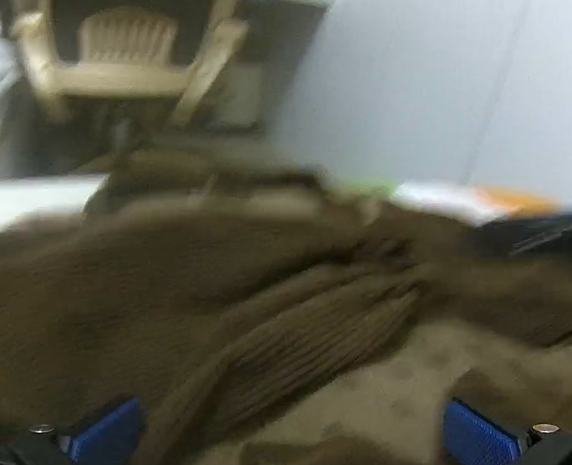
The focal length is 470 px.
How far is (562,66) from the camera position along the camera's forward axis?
722 mm

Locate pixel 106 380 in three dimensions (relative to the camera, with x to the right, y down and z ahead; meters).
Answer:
(-0.063, 0.050, 0.152)

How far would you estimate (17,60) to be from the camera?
814 millimetres

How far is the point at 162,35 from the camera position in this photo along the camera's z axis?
0.925 metres

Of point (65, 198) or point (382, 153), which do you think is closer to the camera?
point (65, 198)

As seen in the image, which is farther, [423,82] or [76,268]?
[423,82]

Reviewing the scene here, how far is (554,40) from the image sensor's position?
28.68 inches

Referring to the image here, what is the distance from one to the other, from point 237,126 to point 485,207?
158.9 cm

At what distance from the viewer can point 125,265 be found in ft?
0.565

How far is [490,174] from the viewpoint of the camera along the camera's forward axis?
35.91 inches

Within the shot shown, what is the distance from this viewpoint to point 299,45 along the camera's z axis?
64.46 inches

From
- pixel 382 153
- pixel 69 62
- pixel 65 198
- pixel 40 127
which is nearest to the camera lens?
pixel 65 198

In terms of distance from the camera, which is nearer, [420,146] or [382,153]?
[420,146]

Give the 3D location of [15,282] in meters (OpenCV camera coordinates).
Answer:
(-0.101, 0.016, 0.156)

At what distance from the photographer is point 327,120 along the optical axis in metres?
1.506

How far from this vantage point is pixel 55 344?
0.151 meters

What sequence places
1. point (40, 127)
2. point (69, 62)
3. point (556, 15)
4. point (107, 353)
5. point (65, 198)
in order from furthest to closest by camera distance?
point (40, 127), point (69, 62), point (556, 15), point (65, 198), point (107, 353)

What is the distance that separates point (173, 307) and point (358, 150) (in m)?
1.245

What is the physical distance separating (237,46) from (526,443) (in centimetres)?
102.2

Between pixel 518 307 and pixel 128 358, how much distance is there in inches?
6.99

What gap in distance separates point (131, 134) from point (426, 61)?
0.785 metres

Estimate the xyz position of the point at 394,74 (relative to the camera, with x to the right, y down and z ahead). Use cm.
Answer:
(27.9, -42.0, 118.0)

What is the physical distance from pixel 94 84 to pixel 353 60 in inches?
30.48
